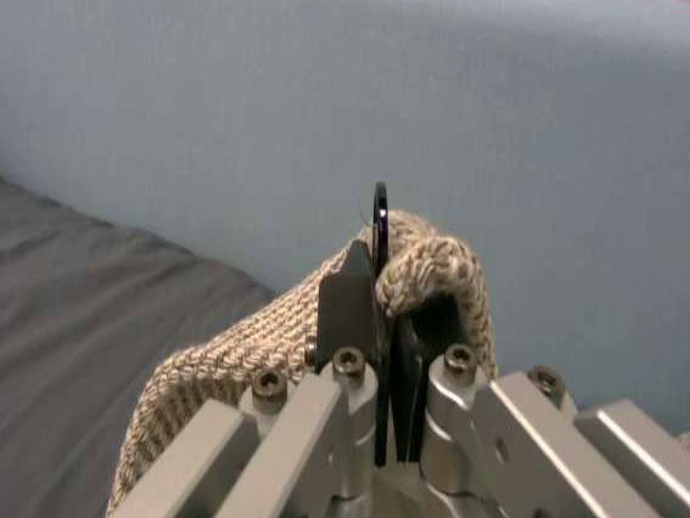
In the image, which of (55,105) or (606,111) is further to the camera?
(55,105)

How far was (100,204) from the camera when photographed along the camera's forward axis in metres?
0.675

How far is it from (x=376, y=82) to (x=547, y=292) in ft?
0.970

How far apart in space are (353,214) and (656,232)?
1.178ft

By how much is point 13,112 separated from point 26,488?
1.863 feet

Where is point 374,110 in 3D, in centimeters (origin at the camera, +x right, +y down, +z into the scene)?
(3.6, -14.2, 50.5)

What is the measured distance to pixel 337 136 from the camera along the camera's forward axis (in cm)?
52.8

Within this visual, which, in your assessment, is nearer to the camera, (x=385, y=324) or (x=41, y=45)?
(x=385, y=324)

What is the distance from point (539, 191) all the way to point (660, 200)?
0.124 meters

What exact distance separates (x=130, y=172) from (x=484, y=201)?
0.544 metres

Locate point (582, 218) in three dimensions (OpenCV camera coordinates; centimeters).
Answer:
(28.2, -3.6, 47.5)

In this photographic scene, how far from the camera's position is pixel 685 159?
432 millimetres

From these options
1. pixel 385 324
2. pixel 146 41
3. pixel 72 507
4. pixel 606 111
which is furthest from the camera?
pixel 146 41

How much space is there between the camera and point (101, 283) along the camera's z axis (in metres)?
0.518

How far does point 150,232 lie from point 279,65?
31.8cm

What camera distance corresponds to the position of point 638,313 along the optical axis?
0.489 m

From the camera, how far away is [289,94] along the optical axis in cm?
52.9

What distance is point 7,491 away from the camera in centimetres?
32.1

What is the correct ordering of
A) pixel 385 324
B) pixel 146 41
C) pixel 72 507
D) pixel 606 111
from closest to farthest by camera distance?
pixel 385 324
pixel 72 507
pixel 606 111
pixel 146 41

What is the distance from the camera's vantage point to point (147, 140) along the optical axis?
61.0 cm

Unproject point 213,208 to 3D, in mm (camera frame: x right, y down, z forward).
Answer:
(-205, -59, 612)

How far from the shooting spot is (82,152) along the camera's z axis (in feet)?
2.143
